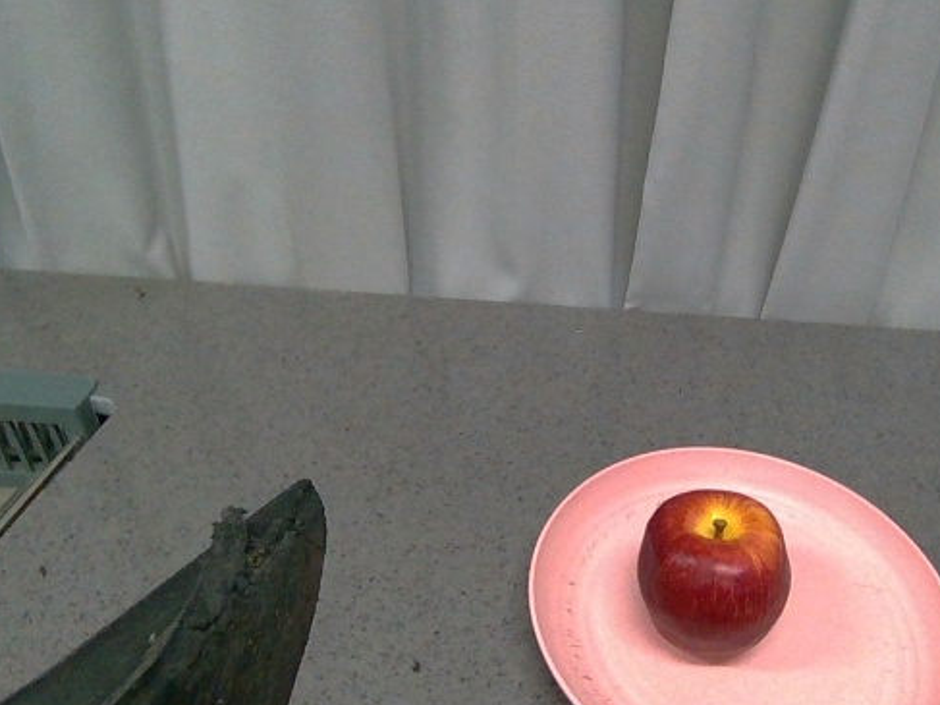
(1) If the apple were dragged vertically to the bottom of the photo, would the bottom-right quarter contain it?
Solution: Yes.
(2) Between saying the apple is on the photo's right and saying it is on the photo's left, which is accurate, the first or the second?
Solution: The first.
